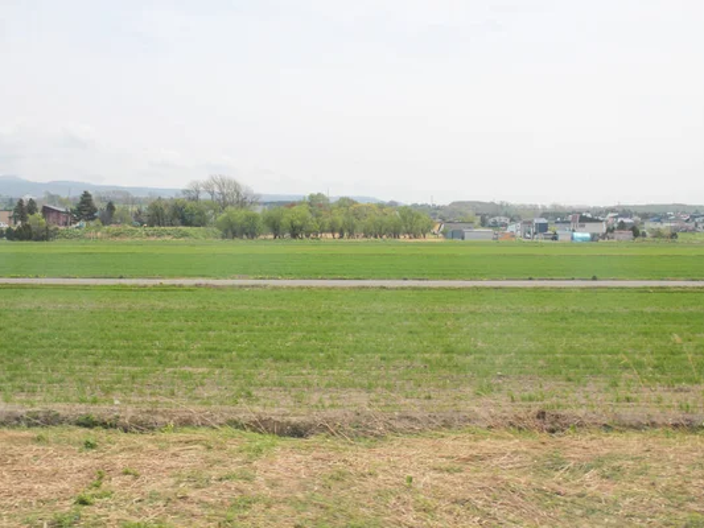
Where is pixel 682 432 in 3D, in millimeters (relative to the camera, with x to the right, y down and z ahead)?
(4168, 2126, 7850)

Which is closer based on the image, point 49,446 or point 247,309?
point 49,446

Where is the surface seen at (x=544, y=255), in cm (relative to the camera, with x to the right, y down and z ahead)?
(1873, -83, 6057)

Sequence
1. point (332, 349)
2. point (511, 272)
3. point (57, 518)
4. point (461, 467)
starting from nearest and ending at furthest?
point (57, 518) < point (461, 467) < point (332, 349) < point (511, 272)

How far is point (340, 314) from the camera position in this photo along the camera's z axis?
18.8 m

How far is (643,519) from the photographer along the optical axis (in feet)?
16.0

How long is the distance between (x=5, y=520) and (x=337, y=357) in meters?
8.13

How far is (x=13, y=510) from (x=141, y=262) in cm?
4346

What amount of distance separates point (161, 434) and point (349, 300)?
15681 millimetres

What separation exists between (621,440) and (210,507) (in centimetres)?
463

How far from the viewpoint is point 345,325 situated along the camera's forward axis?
657 inches

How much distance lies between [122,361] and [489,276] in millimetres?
26342

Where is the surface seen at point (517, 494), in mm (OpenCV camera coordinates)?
(1407, 1964, 5316)

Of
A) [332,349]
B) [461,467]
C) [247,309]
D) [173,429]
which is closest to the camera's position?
[461,467]

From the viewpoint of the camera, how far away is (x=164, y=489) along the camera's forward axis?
5347 millimetres

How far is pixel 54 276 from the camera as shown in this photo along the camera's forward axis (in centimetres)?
3300

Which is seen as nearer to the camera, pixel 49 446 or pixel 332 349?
pixel 49 446

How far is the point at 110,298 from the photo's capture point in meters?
22.7

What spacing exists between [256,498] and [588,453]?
134 inches

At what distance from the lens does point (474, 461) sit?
6.14 meters

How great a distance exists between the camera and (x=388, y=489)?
5.40 metres

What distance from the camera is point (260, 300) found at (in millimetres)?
22571

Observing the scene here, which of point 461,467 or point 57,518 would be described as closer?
point 57,518
